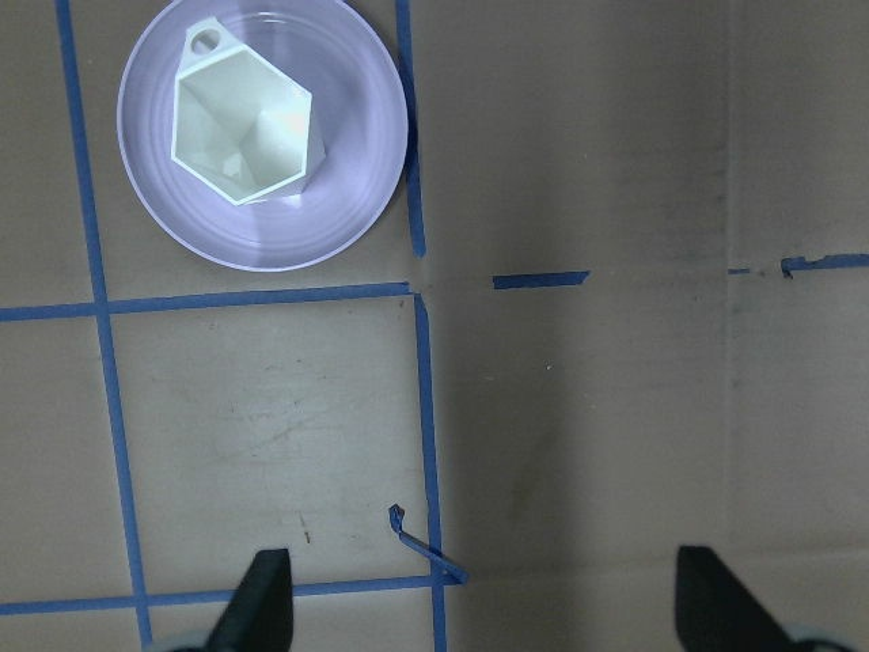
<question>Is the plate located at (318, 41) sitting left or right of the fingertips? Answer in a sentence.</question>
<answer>Horizontally, the plate located at (318, 41) is offset from the gripper to the left.</answer>
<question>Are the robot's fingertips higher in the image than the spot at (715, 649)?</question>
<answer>Yes.</answer>
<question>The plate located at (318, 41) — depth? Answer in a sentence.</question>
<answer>Relative to the camera, the plate located at (318, 41) sits at a depth of 445 mm.</answer>
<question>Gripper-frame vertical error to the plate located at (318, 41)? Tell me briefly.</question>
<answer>It's 230 mm up in the gripper's frame.</answer>
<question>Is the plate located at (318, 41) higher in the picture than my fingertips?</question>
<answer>Yes.</answer>
